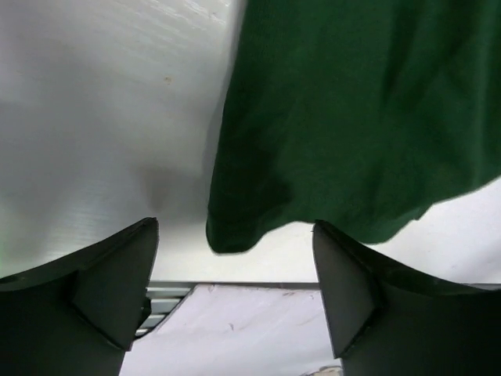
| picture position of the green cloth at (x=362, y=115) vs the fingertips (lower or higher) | higher |
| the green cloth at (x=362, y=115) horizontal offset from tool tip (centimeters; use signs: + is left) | -5.8 |
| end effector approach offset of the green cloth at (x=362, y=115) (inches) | 1.2 |
